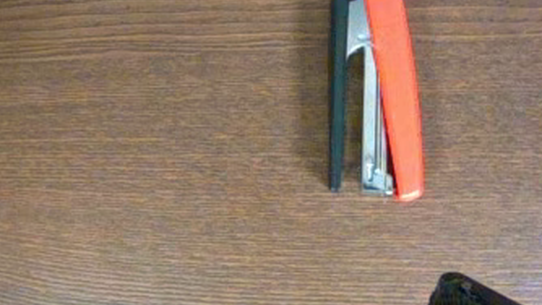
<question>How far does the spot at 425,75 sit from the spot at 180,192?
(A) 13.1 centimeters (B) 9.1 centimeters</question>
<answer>(A) 13.1 centimeters</answer>
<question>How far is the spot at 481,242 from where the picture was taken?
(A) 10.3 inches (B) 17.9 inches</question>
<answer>(A) 10.3 inches</answer>
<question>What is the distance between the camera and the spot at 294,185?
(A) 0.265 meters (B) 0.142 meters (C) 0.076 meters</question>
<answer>(A) 0.265 meters</answer>
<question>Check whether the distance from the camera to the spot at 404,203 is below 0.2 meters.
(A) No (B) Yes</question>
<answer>(A) No</answer>
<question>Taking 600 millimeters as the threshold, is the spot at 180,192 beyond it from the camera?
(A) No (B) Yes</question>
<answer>(A) No</answer>
